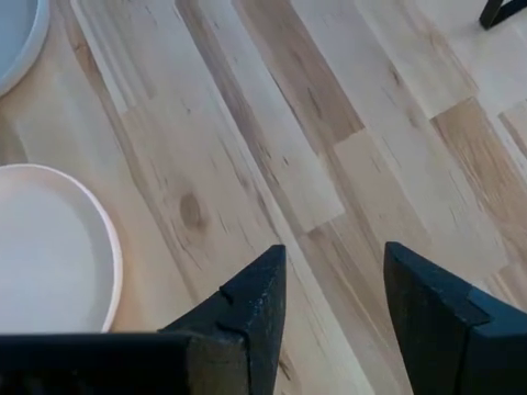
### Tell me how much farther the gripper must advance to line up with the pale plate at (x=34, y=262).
16.5 cm

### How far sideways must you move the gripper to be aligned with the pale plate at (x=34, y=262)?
left by 23.9 cm

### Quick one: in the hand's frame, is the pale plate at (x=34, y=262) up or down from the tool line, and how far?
down by 10.1 cm

